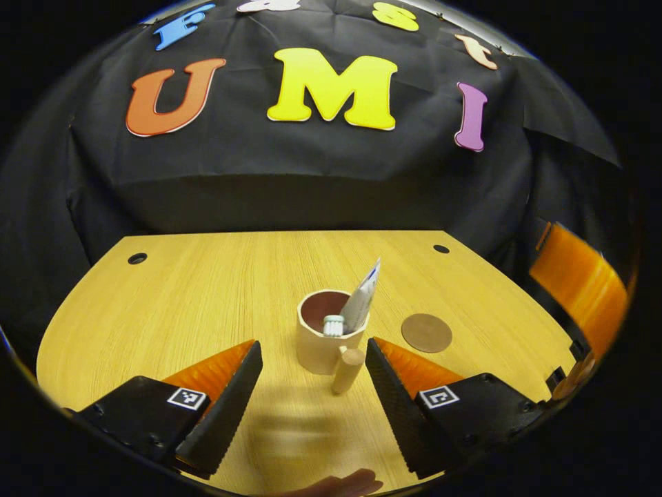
Prompt: farther from camera: the surface at (467, 189) than the surface at (289, 114)?
Response: Yep.

Prompt: how far away is the surface at (142, 322) from the camera in this shot
Use millimeters. Tell me briefly.
Response: It's 229 mm away.

Prompt: How much distance separates the camera from the surface at (336, 199)? Use millimeters. Tell me briefly.
Response: Roughly 584 mm.

Prompt: Which is more close to camera, the surface at (398, 275) or the surface at (172, 319)? Tell me briefly.
Response: Closer: the surface at (172, 319)

Prompt: What's the distance from my viewpoint to the surface at (443, 357)? Use millimeters. Tell me briefly.
Response: Looks like 256 mm.

Prompt: Kindly provide the distance between the surface at (172, 319) and the surface at (289, 114). Use millimeters. Tell me briefly.
Response: Best guess: 558 mm.

